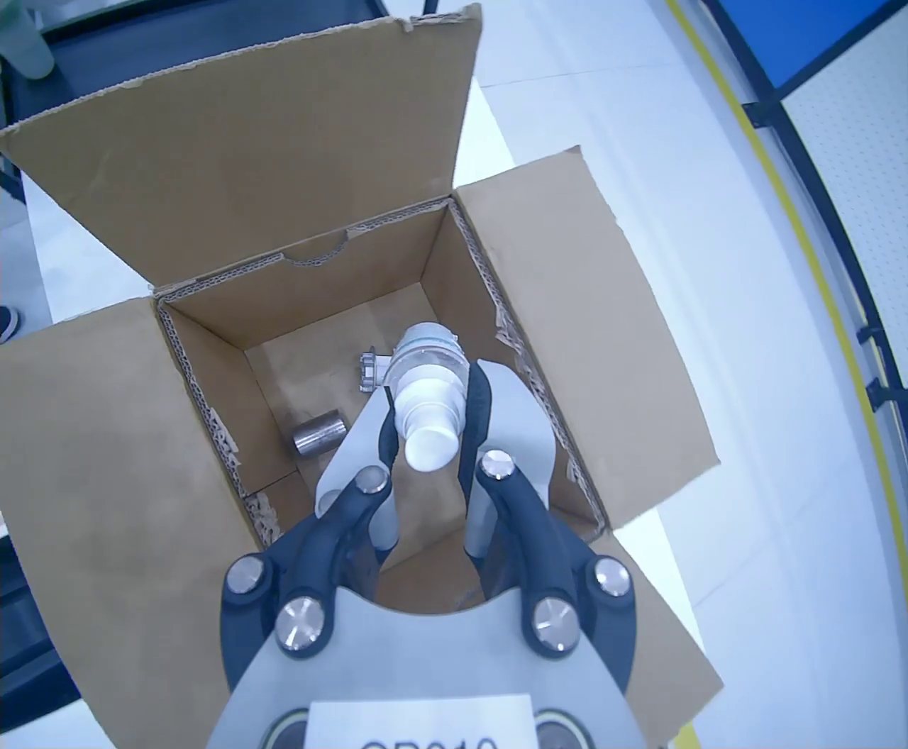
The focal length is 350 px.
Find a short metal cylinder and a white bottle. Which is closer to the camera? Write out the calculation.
Short metal cylinder: pixel (323, 433), depth ≈ 34.3 cm
White bottle: pixel (427, 375), depth ≈ 11.8 cm
Comparison: 11.8 < 34.3
Closer: white bottle
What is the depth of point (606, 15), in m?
1.404
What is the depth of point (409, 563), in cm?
36.7
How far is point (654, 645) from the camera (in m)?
0.222
